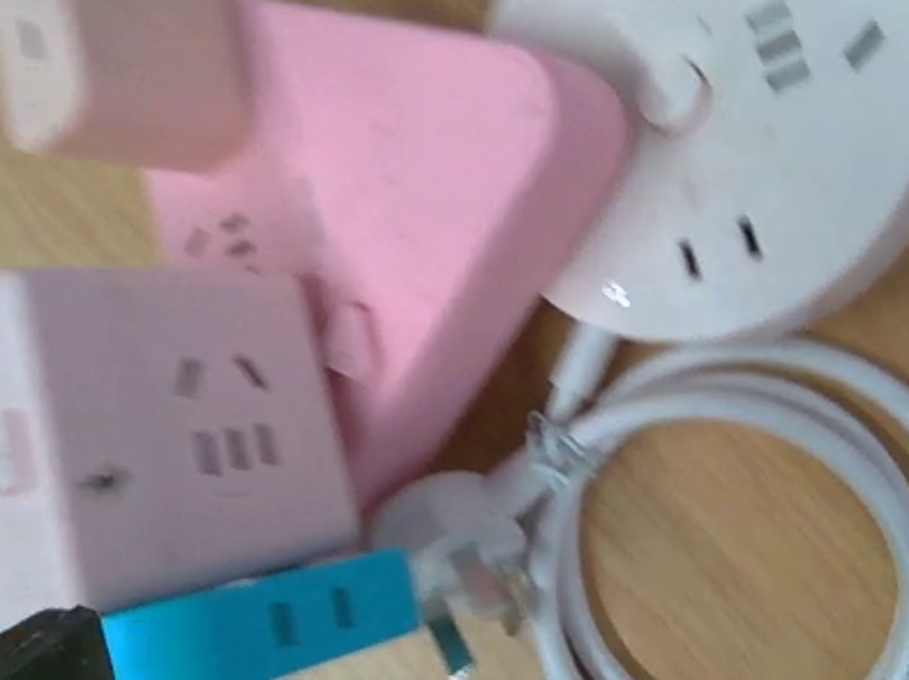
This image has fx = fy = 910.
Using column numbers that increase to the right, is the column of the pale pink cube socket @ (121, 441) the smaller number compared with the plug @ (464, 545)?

yes

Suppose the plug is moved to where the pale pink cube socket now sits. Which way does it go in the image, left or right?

left

